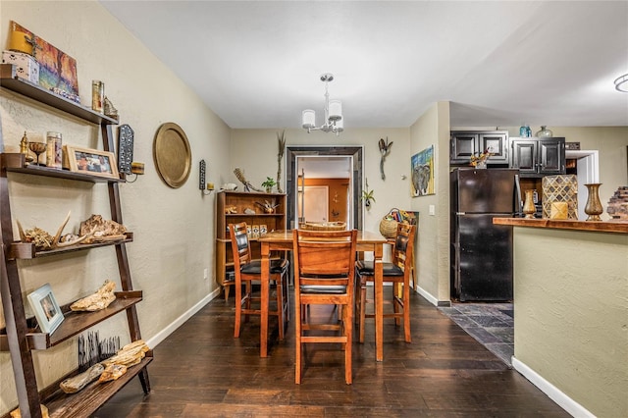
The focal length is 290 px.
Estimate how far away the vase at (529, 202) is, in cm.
200.4
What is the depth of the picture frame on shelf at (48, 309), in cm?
126.6
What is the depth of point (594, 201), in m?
1.562
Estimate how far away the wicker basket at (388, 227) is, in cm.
420.3
